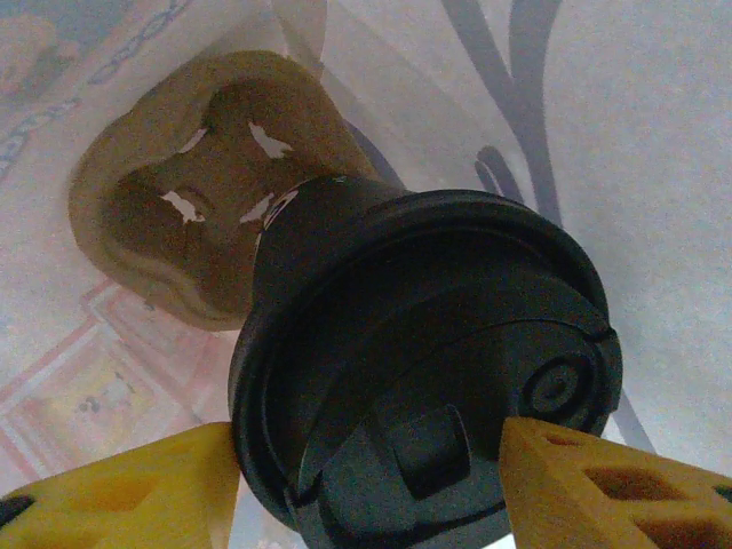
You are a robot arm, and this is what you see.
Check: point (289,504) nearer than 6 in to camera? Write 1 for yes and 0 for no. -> 1
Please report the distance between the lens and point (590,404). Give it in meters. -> Around 0.095 m.
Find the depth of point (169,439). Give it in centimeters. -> Depth: 8.2 cm.
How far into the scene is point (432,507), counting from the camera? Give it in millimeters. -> The camera is 92 mm from point (432,507).
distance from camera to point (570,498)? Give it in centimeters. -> That's 6.2 cm.
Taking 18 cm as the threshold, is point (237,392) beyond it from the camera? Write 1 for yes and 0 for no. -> 0
